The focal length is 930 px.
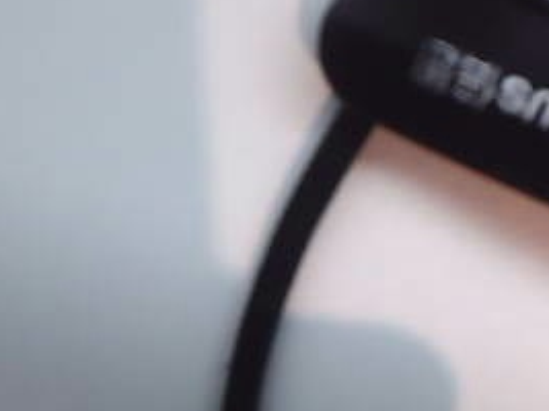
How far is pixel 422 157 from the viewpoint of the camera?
0.284 ft

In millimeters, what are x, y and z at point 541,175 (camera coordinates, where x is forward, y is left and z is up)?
(77, -22, 2)

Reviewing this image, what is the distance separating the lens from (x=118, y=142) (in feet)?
0.290

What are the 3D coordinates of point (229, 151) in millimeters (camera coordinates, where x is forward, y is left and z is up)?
(88, 4, 5)

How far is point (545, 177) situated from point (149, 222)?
0.037 metres

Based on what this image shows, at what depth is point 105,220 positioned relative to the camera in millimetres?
90

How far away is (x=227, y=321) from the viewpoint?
0.091 metres

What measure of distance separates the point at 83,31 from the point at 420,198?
3.4 cm

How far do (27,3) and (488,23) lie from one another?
4.1 centimetres

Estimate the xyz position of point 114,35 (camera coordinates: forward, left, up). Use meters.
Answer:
(0.087, 0.014, 0.015)

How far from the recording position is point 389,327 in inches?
3.52

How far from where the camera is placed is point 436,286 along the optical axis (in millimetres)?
88

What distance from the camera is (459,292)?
88 mm

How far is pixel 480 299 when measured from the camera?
8.8 centimetres

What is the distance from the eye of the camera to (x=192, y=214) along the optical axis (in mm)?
89

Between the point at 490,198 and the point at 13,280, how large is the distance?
4.6 centimetres
